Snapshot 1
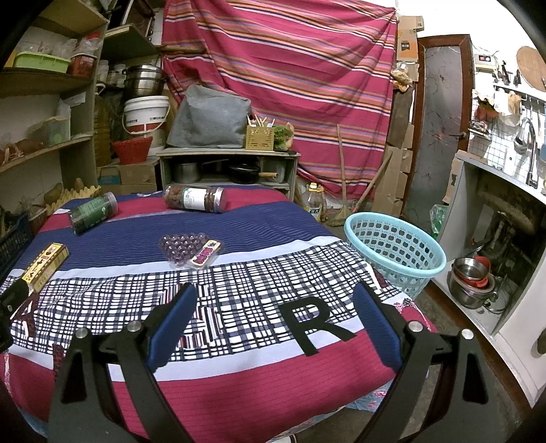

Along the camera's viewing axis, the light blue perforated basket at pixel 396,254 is 0.51 m out.
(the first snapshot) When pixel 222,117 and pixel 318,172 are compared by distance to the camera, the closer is pixel 222,117.
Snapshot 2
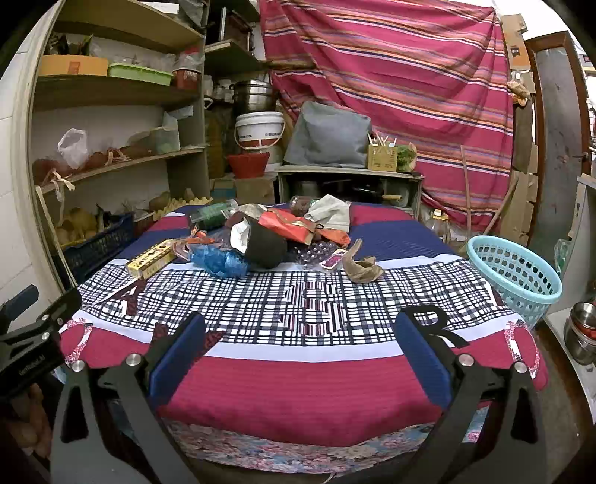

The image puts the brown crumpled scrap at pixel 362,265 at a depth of 0.30 m.
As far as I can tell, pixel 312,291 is 0.30 m from the camera.
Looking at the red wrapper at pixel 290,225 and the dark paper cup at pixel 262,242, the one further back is the red wrapper.
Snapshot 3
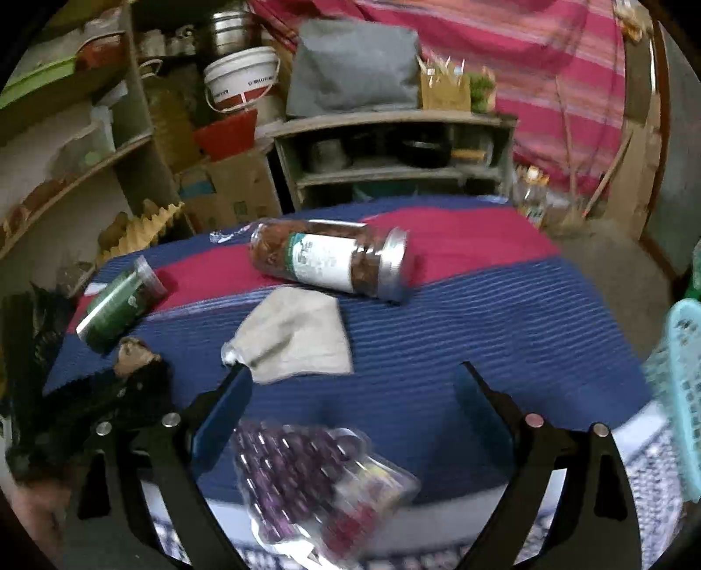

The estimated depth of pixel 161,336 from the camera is 0.23 m.
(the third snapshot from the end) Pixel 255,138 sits 1.07 m from the camera.
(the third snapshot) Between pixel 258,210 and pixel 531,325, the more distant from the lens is pixel 258,210.
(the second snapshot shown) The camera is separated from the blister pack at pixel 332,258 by 0.37 m.
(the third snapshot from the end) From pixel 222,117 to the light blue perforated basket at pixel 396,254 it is 1.03 m.
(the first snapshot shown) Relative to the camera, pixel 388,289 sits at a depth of 0.27 m.
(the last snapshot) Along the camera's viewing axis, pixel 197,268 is 0.30 m out.
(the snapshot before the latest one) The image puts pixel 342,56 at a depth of 1.08 m.
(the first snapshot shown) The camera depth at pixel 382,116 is 1.51 m.
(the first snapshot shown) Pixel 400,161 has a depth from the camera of 1.65 m.
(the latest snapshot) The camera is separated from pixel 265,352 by 0.18 m.
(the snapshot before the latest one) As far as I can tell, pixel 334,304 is 0.27 m from the camera.
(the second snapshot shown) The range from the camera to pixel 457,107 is 1.10 m.
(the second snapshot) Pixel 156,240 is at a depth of 0.48 m.
